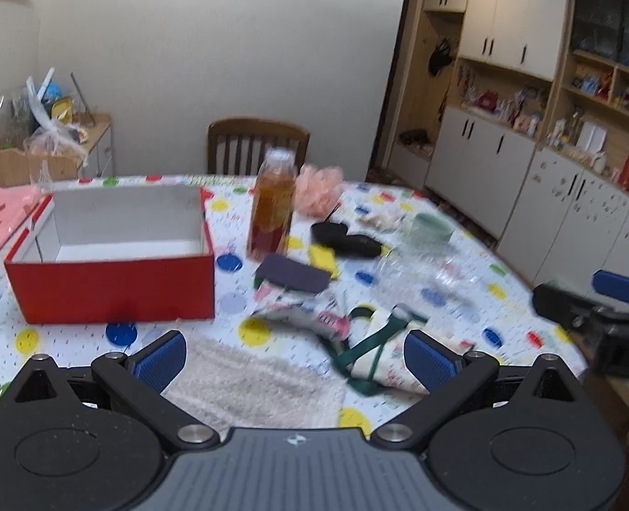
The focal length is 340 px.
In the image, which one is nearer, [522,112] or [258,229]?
[258,229]

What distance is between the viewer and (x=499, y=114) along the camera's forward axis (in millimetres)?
2376

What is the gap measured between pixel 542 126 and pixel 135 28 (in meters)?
2.39

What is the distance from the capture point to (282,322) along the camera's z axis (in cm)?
44.8

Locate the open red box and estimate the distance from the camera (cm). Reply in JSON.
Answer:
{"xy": [118, 286], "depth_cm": 34.9}

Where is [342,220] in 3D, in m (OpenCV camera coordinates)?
(0.061, -0.077, 0.749)

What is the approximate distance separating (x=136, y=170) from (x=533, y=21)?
8.777 ft

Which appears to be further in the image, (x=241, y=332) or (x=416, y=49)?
(x=416, y=49)

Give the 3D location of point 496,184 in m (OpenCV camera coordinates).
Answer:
(1.353, -0.514, 2.214)

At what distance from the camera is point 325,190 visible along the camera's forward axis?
0.71 metres

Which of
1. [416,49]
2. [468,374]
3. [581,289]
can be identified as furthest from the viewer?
[416,49]

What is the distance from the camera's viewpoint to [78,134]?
2.769 ft

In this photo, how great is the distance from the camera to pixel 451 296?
0.58 m

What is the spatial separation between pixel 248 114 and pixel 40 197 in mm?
990

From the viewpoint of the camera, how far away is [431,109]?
307.2 cm

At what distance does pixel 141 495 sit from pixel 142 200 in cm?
54.8

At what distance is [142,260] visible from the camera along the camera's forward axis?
0.34 metres

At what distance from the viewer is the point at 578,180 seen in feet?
5.20
